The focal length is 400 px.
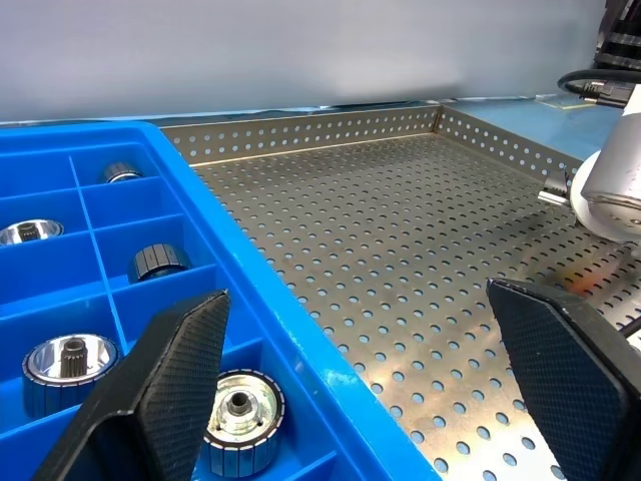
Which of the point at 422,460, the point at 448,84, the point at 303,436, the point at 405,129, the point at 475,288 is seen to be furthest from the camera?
the point at 448,84

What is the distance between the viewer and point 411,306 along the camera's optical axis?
27.4 centimetres

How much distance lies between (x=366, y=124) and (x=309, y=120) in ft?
0.27

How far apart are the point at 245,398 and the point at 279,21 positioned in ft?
1.57

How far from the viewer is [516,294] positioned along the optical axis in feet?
0.30

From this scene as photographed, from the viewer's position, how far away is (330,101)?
0.59 m

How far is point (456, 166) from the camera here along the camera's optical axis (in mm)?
505

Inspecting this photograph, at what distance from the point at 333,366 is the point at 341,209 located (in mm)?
241

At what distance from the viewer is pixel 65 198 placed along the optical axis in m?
0.25

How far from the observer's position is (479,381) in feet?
0.75

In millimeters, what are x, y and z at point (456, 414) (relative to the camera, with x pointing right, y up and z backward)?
(72, -91, -209)

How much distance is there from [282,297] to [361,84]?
52.3cm

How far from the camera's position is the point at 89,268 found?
0.746 ft

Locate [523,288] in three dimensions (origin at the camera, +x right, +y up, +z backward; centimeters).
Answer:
(4.6, -1.0, -8.9)

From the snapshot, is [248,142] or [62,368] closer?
[62,368]

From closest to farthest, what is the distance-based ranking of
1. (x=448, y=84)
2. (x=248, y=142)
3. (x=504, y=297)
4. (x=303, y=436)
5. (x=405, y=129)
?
(x=504, y=297) < (x=303, y=436) < (x=248, y=142) < (x=405, y=129) < (x=448, y=84)

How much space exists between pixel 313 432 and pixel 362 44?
0.56m

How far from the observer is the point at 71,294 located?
8.81 inches

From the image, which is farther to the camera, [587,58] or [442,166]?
[587,58]

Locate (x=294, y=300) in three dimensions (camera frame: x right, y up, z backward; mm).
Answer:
(-11, -24, -170)

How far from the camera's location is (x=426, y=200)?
0.41 m

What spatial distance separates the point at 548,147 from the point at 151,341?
1.786 ft

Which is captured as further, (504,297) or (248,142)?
(248,142)
